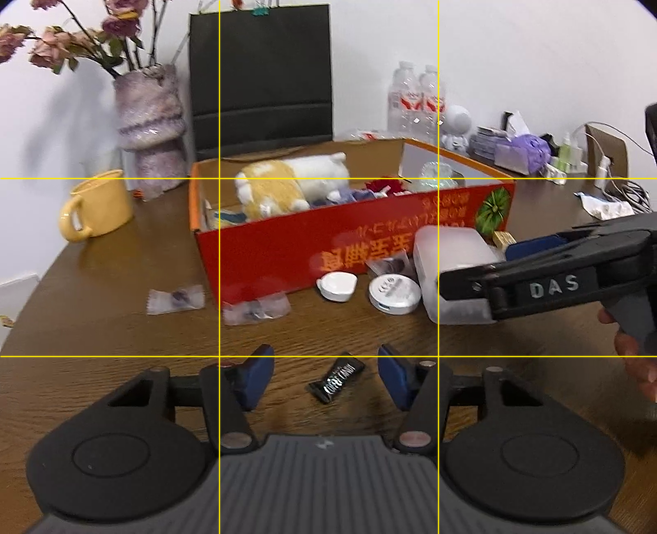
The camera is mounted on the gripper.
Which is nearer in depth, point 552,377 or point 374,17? Should be point 552,377.
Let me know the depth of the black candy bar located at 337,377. It's 17.2 cm away.
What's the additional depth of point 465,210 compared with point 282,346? 7.1 cm more distance.
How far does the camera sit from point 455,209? Around 26.8 cm.
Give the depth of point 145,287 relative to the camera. 26.2 cm from the camera.
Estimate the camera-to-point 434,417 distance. 6.8 cm.
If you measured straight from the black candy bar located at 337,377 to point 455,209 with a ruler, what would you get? 19.3 cm
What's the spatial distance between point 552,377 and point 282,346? Approximately 19.3 cm.
